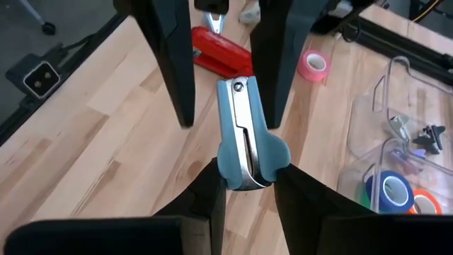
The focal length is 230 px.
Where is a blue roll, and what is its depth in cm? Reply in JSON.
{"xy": [395, 190], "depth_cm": 35.2}
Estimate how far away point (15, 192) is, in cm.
29.4
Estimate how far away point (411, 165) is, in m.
0.432
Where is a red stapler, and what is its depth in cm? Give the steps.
Pixel: (221, 56)
Edge pixels: (212, 71), (228, 40)
Size in pixels = sqrt((228 - 212)^2 + (71 - 40)^2) = 35 px
Real size: about 6.1 cm
Distance from the camera = focal length * real size / size in pixels = 230 * 6.1 / 35 = 40.1 cm
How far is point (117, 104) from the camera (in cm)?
36.9
